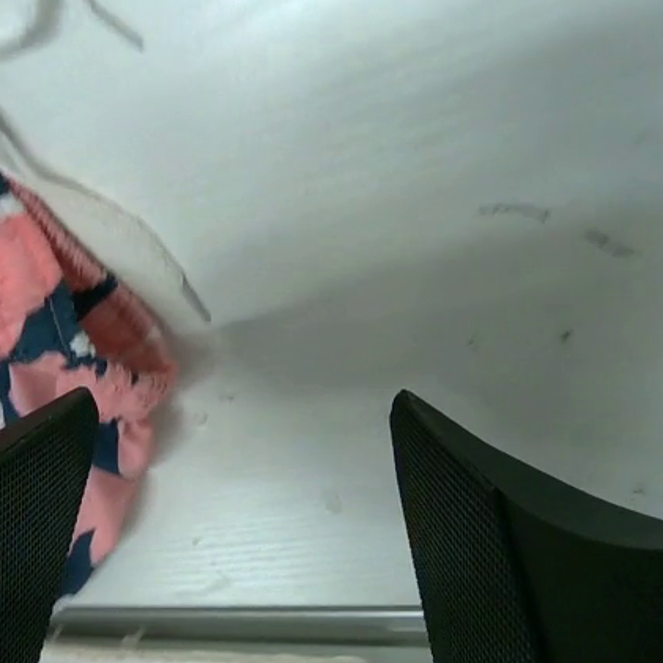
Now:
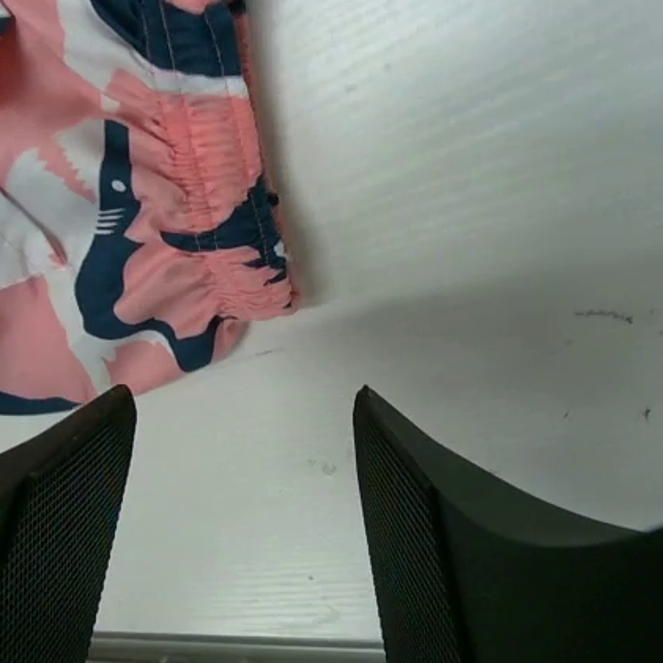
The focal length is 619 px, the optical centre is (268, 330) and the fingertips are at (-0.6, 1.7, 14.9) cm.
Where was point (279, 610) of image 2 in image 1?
[166, 578]
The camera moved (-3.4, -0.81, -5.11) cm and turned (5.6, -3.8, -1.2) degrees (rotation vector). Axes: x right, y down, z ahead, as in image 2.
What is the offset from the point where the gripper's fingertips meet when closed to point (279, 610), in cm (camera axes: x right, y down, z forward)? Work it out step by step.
In image 1: (166, 578)
Lens distortion: small
With the camera's turn undone = (166, 578) rotated by (-5.6, 3.8, 1.2) degrees = (198, 647)
Parallax in x = 198 - 279 = -81 px
Pixels from centre = 198 - 268 = -70 px
Depth = (focal length · move right - pixels from centre · move ahead) / parallax = (619 · (-3.4) - (-70) · (-5.11)) / (-81) = (-2104.6 - 357.7) / (-81) = -2462.3 / (-81) = 30.4 cm
Right of the camera = (x - centre x) · depth / focal length = (279 - 268) · 30.4 / 619 = 0.5 cm
Down from the camera = (y - centre y) · depth / focal length = (610 - 330) · 30.4 / 619 = 13.8 cm
From the fingertips = (right, down, depth) - fingertips = (0.5, 13.8, 30.4) - (-0.6, 1.7, 14.9) = (1.1, 12.1, 15.5) cm
Between the fingers? no
